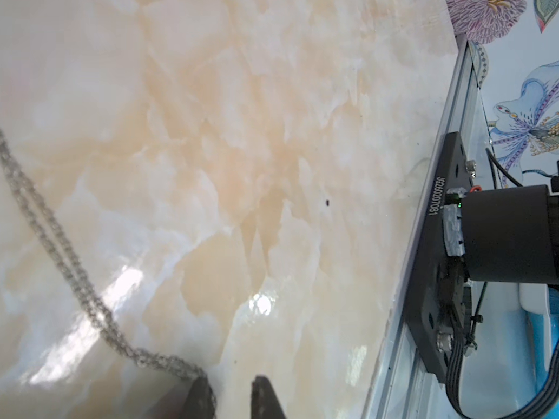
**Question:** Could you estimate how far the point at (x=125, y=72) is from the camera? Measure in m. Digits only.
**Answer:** 0.087

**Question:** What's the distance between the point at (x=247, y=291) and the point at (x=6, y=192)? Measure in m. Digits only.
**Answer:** 0.074

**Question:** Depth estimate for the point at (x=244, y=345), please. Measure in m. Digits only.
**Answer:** 0.115

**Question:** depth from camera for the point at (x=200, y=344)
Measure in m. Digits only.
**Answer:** 0.101

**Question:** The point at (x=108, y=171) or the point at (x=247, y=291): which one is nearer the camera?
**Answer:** point at (x=108, y=171)

